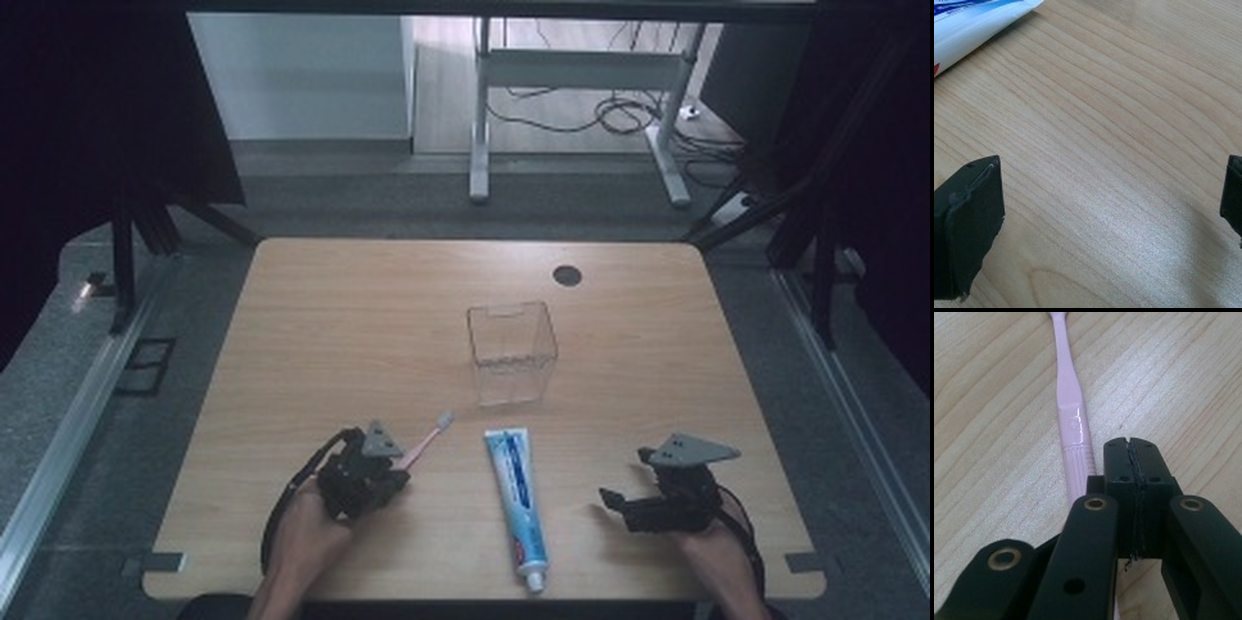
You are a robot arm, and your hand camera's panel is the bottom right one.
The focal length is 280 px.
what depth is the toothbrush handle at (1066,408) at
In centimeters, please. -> 13
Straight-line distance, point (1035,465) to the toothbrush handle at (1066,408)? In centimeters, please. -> 3
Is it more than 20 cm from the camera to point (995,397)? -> No
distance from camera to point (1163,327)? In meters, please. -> 0.14
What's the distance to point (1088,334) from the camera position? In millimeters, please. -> 140
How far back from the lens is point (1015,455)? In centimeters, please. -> 12
